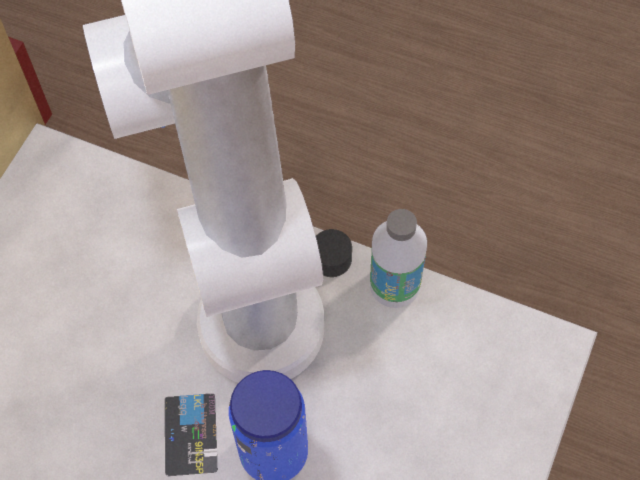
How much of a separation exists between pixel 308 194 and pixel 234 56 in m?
1.246

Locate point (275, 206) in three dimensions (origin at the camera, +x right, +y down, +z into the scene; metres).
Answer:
(-0.039, -0.029, 0.962)

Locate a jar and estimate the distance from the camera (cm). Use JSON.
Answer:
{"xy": [269, 425], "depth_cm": 100.4}

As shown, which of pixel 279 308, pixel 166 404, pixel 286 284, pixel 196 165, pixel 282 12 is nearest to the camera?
pixel 282 12

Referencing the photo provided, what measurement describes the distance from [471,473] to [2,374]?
1.670 ft

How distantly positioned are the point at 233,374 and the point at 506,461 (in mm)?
297

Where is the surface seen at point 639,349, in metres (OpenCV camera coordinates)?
(0.547, 0.187, 1.892)

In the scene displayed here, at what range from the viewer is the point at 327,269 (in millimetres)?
1222

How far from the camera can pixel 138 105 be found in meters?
0.950

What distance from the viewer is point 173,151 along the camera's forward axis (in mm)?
2091

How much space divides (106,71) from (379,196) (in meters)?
1.144

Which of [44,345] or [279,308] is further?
[44,345]

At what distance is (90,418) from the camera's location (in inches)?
45.90

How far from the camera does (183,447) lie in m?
1.149

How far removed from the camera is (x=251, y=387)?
40.20 inches

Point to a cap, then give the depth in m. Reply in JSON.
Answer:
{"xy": [334, 252], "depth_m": 1.221}

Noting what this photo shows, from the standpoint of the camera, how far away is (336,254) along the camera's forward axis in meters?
1.220

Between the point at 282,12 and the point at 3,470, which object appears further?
the point at 3,470

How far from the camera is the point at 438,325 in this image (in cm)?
121.0
